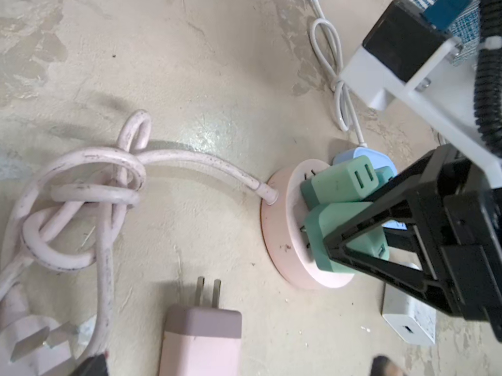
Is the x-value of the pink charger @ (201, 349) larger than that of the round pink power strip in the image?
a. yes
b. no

b

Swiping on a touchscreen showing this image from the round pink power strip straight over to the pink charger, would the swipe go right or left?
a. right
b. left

b

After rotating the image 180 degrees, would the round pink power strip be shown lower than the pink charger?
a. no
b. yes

b

